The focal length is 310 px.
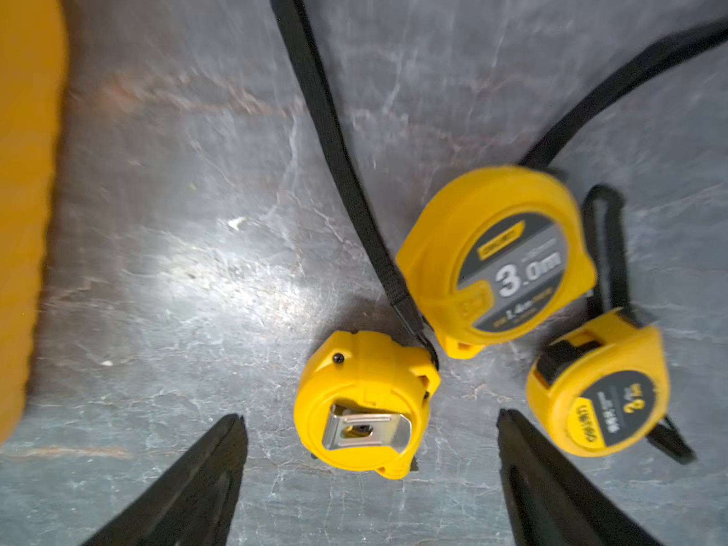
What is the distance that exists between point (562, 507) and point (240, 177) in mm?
132

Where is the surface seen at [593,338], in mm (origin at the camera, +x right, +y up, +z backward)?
(98, -26, -130)

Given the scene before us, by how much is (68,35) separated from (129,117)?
26mm

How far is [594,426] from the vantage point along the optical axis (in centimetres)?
13.4

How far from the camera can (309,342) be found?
14.7 centimetres

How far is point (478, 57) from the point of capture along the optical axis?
0.10 metres

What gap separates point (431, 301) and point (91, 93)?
13.5 cm

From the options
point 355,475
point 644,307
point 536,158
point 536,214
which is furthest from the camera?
point 355,475

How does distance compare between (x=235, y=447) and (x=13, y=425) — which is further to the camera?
(x=13, y=425)

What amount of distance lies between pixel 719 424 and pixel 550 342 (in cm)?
12.5

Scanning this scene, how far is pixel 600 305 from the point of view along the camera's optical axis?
0.466 feet

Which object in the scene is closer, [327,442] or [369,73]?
[369,73]

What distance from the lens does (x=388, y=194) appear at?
0.399ft

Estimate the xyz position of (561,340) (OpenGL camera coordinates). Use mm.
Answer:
(90, -28, -138)

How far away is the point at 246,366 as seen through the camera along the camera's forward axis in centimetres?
15.1

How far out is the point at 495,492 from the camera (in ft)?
0.63

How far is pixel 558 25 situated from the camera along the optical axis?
10.2cm

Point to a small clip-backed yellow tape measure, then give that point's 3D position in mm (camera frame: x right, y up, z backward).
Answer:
(364, 406), at (0, -50, -125)
